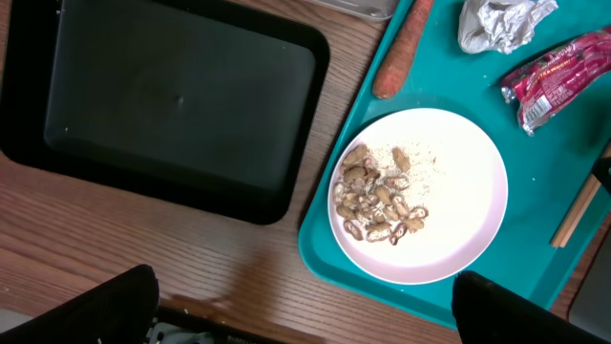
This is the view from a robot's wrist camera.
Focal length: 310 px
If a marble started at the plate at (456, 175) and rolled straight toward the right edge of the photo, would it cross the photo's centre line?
no
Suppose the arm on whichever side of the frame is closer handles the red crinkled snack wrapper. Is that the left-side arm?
no
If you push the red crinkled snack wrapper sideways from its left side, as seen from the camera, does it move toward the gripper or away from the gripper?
away from the gripper
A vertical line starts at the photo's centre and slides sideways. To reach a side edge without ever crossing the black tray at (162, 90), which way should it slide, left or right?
right
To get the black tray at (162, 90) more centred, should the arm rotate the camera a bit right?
no
